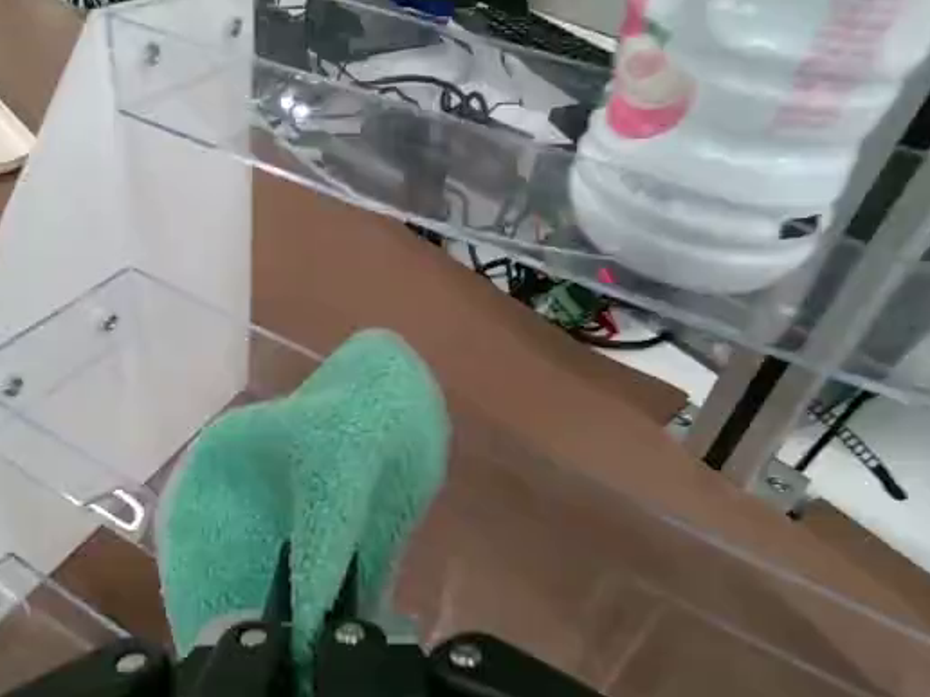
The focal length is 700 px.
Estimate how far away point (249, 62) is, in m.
0.22
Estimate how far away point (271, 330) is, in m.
0.44
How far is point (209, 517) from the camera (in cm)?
15.5
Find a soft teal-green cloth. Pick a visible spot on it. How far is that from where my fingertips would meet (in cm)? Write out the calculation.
Where the fingertips would meet: at (324, 573), depth ≈ 15.6 cm
Soft teal-green cloth: at (330, 469), depth ≈ 14.3 cm
Forward = object depth - fingertip depth = 14.3 - 15.6 = -1.3 cm
Right of the fingertips ≈ 0.2 cm
Down from the fingertips ≈ -2.6 cm
Distance = sqrt(forward^2 + right^2 + down^2) = sqrt((-1.3)^2 + 0.2^2 + (-2.6)^2) = 2.9 cm
